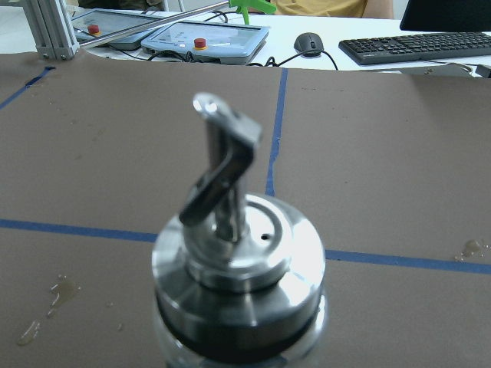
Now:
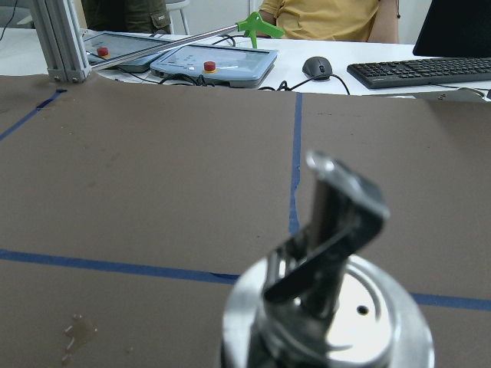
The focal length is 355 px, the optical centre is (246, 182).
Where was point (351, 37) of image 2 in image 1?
[346, 12]
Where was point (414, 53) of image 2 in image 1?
[401, 28]
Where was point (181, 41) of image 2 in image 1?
[172, 17]
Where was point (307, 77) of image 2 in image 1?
[296, 53]
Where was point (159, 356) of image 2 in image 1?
[137, 309]
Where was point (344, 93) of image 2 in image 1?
[332, 68]
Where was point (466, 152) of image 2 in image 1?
[443, 124]
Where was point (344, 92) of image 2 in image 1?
[332, 67]
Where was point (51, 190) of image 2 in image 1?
[39, 163]
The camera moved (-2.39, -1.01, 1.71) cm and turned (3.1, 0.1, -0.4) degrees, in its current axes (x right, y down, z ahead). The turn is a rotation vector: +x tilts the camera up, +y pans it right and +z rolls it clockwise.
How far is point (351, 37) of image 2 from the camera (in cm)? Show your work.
Match in image 1: (346, 12)
Lens distortion: small
With the camera's turn undone = (346, 12) rotated by (-3.1, -0.1, 0.4) degrees = (344, 36)
Parallax in x = 344 - 351 = -7 px, too small to triangulate
Depth by eye ≈ 130.0 cm
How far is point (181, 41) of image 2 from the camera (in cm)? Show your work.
Match in image 1: (172, 17)
Lens distortion: small
With the camera's turn undone = (172, 17) rotated by (-3.1, -0.1, 0.4) degrees = (174, 39)
Parallax in x = 174 - 181 = -7 px, too small to triangulate
Depth by eye ≈ 98.9 cm
